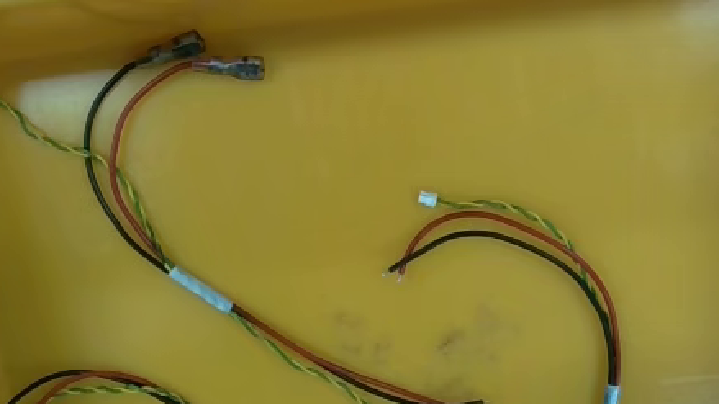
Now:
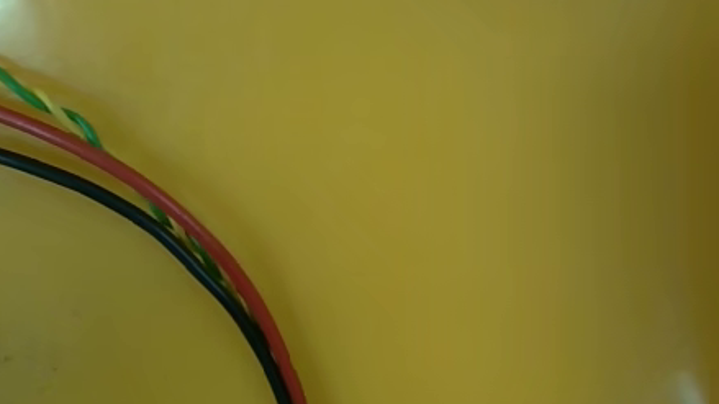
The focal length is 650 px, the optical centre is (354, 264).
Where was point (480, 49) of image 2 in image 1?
[713, 233]
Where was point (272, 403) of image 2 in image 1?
[601, 357]
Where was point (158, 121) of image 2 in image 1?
[587, 243]
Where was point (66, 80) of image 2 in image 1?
[557, 225]
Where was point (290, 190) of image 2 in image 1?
[630, 275]
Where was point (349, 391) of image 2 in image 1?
[633, 357]
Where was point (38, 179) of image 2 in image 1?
[535, 258]
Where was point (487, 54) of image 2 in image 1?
[715, 235]
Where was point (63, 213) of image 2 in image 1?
[540, 272]
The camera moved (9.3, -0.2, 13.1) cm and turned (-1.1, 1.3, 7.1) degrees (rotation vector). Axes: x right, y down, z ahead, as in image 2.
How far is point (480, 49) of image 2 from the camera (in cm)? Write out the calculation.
In image 1: (713, 233)
Lens distortion: small
With the camera's turn undone = (713, 233) rotated by (1.1, -1.3, -7.1) degrees = (687, 178)
Parallax in x = 687 - 480 = 207 px
Pixels from centre = 687 - 354 = 333 px
Depth = (focal length * move right - pixels from centre * move ahead) / parallax = (650 * 9.3 - 333 * 13.1) / 207 = (6045 - 4362.3) / 207 = 1682.7 / 207 = 8.1 cm
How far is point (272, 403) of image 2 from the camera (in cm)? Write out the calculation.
In image 1: (601, 357)
Lens distortion: small
With the camera's turn undone = (601, 357) rotated by (1.1, -1.3, -7.1) degrees = (592, 314)
Parallax in x = 592 - 272 = 320 px
Pixels from centre = 592 - 354 = 238 px
Depth = (focal length * move right - pixels from centre * move ahead) / parallax = (650 * 9.3 - 238 * 13.1) / 320 = (6045 - 3117.8) / 320 = 2927.2 / 320 = 9.1 cm
